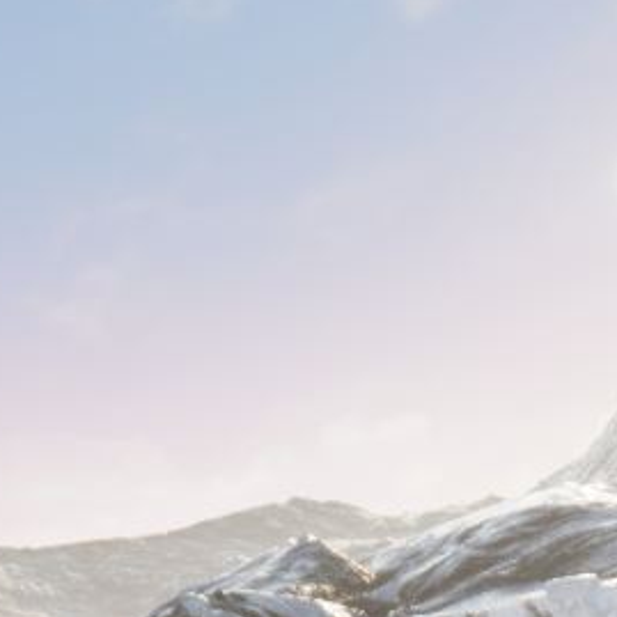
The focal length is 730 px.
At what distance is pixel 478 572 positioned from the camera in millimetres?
27695

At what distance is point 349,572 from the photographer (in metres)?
30.0

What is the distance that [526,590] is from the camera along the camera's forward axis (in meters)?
25.5

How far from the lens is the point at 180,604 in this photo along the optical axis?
874 inches

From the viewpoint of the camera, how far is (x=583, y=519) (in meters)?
29.5

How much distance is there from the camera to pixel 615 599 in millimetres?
13726

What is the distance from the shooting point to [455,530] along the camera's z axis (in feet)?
103

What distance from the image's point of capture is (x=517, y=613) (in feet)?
48.5
